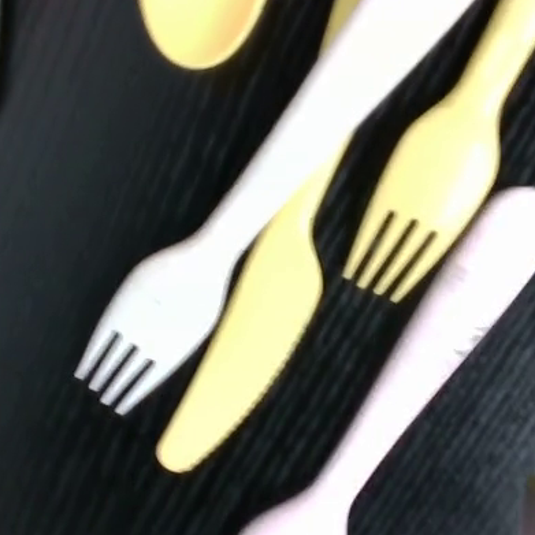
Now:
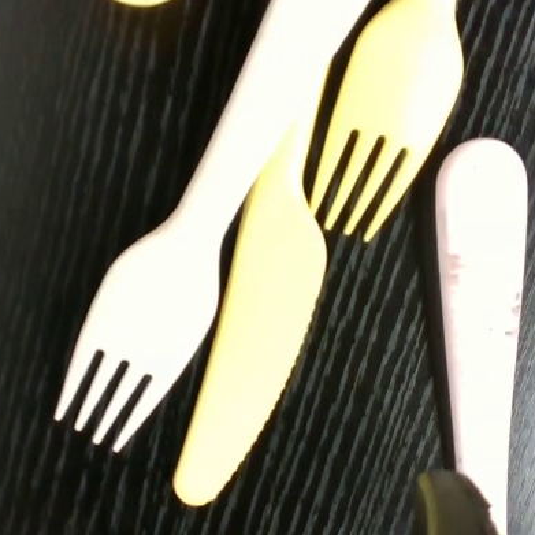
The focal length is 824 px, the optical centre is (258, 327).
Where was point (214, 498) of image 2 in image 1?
[189, 469]
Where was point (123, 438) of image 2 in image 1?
[124, 405]
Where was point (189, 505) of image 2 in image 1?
[167, 470]
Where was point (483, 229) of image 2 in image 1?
[457, 298]
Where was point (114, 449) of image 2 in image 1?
[115, 411]
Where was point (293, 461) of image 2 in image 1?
[260, 454]
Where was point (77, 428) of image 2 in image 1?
[89, 388]
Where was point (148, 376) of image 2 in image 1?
[150, 361]
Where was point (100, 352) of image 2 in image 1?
[116, 333]
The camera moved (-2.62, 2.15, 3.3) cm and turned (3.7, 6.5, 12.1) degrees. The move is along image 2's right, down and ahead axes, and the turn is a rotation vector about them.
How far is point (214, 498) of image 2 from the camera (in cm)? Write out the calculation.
In image 1: (189, 469)
Lens distortion: small
Without the rotation = (189, 469) rotated by (-3.7, -6.5, -12.1) degrees = (131, 548)
Disparity in x = 131 - 214 = -83 px
Pixels from centre = 131 - 258 = -127 px
Depth = (focal length * move right - pixels from centre * move ahead) / disparity = (824 * (-2.62) - (-127) * 3.3) / (-83) = (-2158.88 - (-419.1)) / (-83) = -1739.78 / (-83) = 21.0 cm
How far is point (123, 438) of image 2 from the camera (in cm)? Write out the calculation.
In image 1: (124, 405)
Lens distortion: small
Without the rotation = (124, 405) rotated by (-3.7, -6.5, -12.1) degrees = (51, 499)
Disparity in x = 51 - 123 = -72 px
Pixels from centre = 51 - 258 = -207 px
Depth = (focal length * move right - pixels from centre * move ahead) / disparity = (824 * (-2.62) - (-207) * 3.3) / (-72) = (-2158.88 - (-683.1)) / (-72) = -1475.78 / (-72) = 20.5 cm
